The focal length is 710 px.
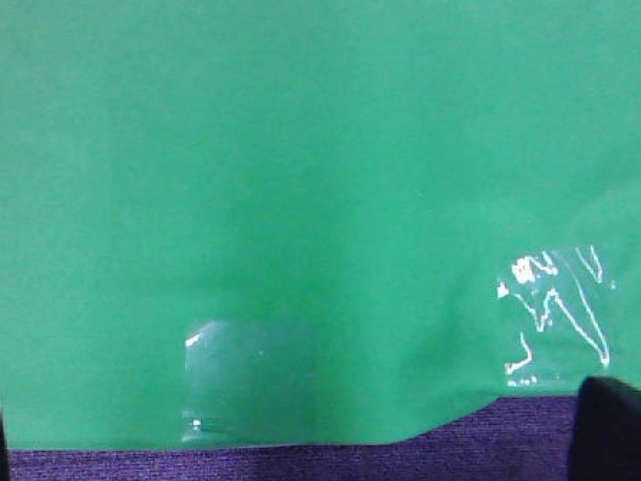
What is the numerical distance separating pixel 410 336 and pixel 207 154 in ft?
0.433

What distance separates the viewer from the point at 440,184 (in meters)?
0.357

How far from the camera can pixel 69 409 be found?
312 mm

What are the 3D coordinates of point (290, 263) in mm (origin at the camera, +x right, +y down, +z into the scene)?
(-14, 11, 339)

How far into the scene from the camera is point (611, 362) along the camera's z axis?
35.7 cm

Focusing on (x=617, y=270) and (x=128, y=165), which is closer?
(x=128, y=165)

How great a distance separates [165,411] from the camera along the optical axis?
1.048 feet

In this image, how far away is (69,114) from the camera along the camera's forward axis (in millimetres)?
334

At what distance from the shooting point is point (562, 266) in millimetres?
361

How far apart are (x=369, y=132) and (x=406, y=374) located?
0.120m

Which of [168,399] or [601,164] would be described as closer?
[168,399]

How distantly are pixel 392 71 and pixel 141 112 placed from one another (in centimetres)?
12.7

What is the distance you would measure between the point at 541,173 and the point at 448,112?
0.056 metres

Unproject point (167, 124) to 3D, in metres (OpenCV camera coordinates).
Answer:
(-0.074, -0.056, 0.340)

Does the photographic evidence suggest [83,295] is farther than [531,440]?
No

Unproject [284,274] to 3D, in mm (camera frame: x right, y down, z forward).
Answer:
(-17, 17, 338)

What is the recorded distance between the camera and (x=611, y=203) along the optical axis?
1.216ft

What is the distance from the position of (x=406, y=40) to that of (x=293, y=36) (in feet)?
0.192

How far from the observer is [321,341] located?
0.335 meters

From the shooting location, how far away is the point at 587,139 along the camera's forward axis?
1.224 ft

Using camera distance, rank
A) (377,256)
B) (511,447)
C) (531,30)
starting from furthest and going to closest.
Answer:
(511,447) > (531,30) > (377,256)

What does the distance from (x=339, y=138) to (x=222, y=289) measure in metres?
0.094

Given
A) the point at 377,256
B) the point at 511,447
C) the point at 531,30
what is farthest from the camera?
the point at 511,447
